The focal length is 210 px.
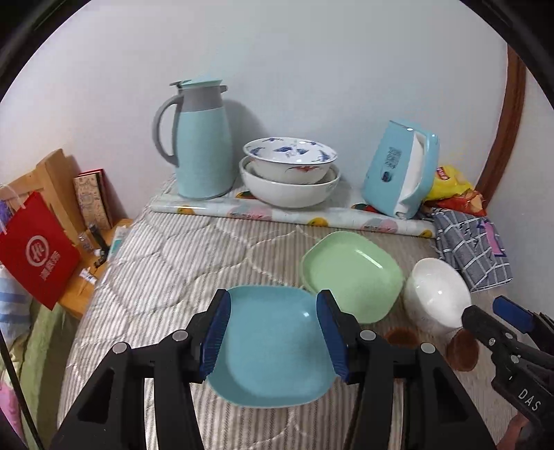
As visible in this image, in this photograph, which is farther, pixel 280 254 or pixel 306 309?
pixel 280 254

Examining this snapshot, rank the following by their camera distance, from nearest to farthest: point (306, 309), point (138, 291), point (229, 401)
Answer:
1. point (229, 401)
2. point (306, 309)
3. point (138, 291)

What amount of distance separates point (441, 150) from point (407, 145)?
0.823ft

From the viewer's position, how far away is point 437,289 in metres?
0.264

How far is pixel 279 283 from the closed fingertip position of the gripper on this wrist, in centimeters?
16.9

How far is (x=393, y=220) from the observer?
1.212ft

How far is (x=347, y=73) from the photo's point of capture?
1.104ft

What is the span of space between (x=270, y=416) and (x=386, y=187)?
0.434 metres

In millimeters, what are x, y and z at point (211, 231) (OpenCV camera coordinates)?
(-109, -18, 361)

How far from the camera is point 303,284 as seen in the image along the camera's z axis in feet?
0.963

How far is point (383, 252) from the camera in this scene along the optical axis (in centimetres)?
30.8

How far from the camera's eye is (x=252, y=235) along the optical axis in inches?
14.16

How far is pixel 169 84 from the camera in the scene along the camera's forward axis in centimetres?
35.4

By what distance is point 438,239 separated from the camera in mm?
349

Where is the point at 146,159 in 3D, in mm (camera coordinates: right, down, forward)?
(-357, -230, 489)

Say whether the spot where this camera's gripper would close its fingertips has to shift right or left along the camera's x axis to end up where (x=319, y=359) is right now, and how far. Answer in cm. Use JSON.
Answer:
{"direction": "right", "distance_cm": 5.2}

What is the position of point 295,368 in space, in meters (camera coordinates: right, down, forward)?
(0.024, 0.140, 0.205)

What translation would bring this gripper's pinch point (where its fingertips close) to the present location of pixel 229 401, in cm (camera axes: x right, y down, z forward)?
(-4.0, 11.1, 2.1)

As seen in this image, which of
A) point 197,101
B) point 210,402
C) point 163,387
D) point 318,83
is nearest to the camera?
point 163,387

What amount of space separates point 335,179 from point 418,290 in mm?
236

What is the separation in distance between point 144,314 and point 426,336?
0.411 meters

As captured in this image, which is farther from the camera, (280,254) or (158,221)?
(158,221)

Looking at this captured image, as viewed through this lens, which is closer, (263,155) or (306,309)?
(306,309)

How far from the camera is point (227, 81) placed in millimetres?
363

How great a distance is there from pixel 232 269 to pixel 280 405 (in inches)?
7.90

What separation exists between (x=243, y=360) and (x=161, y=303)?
0.141 metres

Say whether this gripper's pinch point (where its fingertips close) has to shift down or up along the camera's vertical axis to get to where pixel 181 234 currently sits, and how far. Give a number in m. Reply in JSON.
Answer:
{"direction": "up", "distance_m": 0.047}
